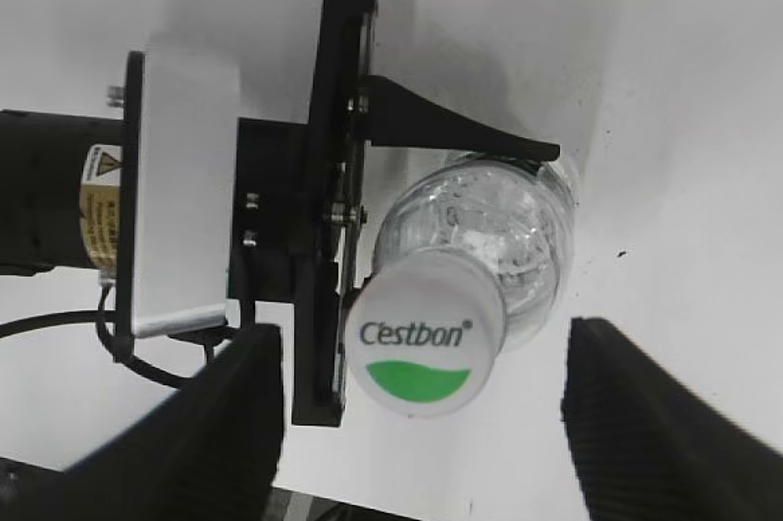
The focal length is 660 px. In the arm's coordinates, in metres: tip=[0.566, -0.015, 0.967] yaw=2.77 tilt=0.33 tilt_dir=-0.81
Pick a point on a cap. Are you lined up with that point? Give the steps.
Cap: at (418, 345)
Where the gripper would land: (432, 360)
Offset right in the image ≈ -0.003 m
Offset up in the image ≈ 0.003 m
Image right, in the arm's axes = (cos(yaw), sin(yaw)) = (cos(2.77), sin(2.77)) = (-0.932, 0.363)
Image up, in the arm's axes = (-sin(yaw), cos(yaw)) = (-0.363, -0.932)
Move = offset right * image right + offset up * image up = -0.003 * (-0.932, 0.363) + 0.003 * (-0.363, -0.932) = (0.002, -0.004) m
Target = tip + move = (0.566, -0.015) + (0.002, -0.004) = (0.568, -0.019) m
Length of the move = sqrt(0.002^2 + (-0.004)^2) = 0.004 m
Lined up (within 0.02 m)? 0.004 < 0.02, so yes
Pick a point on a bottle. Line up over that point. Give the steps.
Bottle: at (497, 237)
Where the gripper would land: (432, 360)
Offset right in the image ≈ 0.001 m
Offset up in the image ≈ 0.007 m
Image right, in the arm's axes = (cos(yaw), sin(yaw)) = (cos(2.77), sin(2.77)) = (-0.932, 0.363)
Image up, in the arm's axes = (-sin(yaw), cos(yaw)) = (-0.363, -0.932)
Move = offset right * image right + offset up * image up = 0.001 * (-0.932, 0.363) + 0.007 * (-0.363, -0.932) = (-0.003, -0.006) m
Target = tip + move = (0.566, -0.015) + (-0.003, -0.006) = (0.563, -0.021) m
Length of the move = sqrt((-0.003)^2 + (-0.006)^2) = 0.007 m
Lined up before the move (within 0.02 m)? 0.007 < 0.02, so yes
